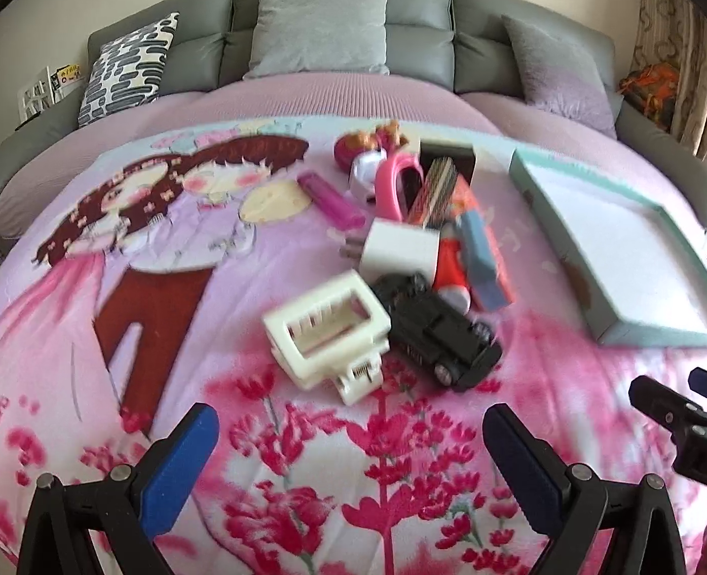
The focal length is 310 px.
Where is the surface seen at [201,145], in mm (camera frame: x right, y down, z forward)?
(-185, -180, 325)

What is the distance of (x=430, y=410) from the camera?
131mm

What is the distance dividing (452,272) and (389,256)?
0.04m

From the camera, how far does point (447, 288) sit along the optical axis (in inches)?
6.35

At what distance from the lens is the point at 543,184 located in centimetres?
29.6

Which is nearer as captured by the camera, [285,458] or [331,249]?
[285,458]

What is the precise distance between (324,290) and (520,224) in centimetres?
19.4

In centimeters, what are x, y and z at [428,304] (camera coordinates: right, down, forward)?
(3.6, 0.8, 14.9)

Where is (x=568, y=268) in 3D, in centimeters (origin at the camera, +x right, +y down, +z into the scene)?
(16.4, -1.8, 19.7)

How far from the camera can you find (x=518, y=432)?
7.8 cm

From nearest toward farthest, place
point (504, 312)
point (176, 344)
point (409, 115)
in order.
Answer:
1. point (176, 344)
2. point (504, 312)
3. point (409, 115)

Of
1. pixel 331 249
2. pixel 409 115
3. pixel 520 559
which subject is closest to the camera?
pixel 520 559

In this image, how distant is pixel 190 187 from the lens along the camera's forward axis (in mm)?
257

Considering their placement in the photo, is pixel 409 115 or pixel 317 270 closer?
pixel 317 270

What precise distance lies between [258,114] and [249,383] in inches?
18.98

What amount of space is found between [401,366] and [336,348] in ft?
0.12

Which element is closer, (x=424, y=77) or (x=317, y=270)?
(x=317, y=270)

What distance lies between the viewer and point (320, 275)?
18.6cm

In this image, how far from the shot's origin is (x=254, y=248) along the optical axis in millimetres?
201

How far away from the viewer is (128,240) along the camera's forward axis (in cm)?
20.8

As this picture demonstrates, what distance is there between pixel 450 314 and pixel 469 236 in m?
0.06

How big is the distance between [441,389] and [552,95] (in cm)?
99.6

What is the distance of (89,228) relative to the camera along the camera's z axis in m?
0.22
